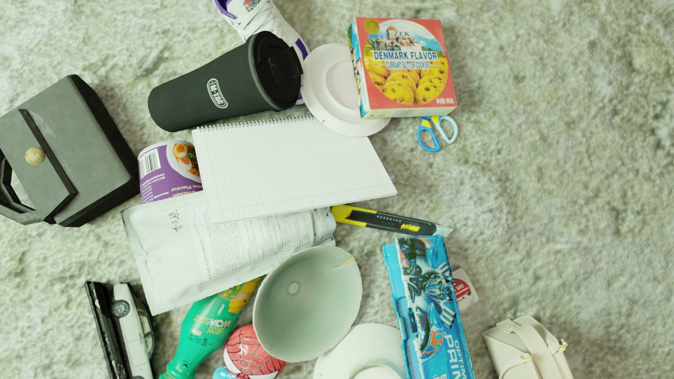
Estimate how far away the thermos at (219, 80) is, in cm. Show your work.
Edge pixels: (159, 127), (297, 54)
Actual size across the line of sight ≈ 22.1 cm
Size in pixels = √((297 − 159)² + (127 − 54)²) = 156 px
Focal length ≈ 480 px
Distance from the camera = focal length × actual size / size in pixels = 480 × 22.1 / 156 = 68.0 cm
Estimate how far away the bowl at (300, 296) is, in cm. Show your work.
Edge pixels: (307, 248), (306, 361)
Actual size across the line of sight ≈ 16.3 cm
Size in pixels = √((307 − 306)² + (361 − 248)²) = 113 px
Distance from the camera = focal length × actual size / size in pixels = 480 × 16.3 / 113 = 69.2 cm
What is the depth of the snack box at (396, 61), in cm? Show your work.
Edge pixels: (353, 67), (450, 67)
Actual size across the line of sight ≈ 14.3 cm
Size in pixels = 450 − 353 = 97 px
Distance from the camera = focal length × actual size / size in pixels = 480 × 14.3 / 97 = 70.8 cm
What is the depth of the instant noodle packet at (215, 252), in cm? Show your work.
Edge pixels: (136, 264), (328, 207)
Actual size across the line of sight ≈ 27.2 cm
Size in pixels = √((328 − 136)² + (264 − 207)²) = 200 px
Distance from the camera = focal length × actual size / size in pixels = 480 × 27.2 / 200 = 65.3 cm
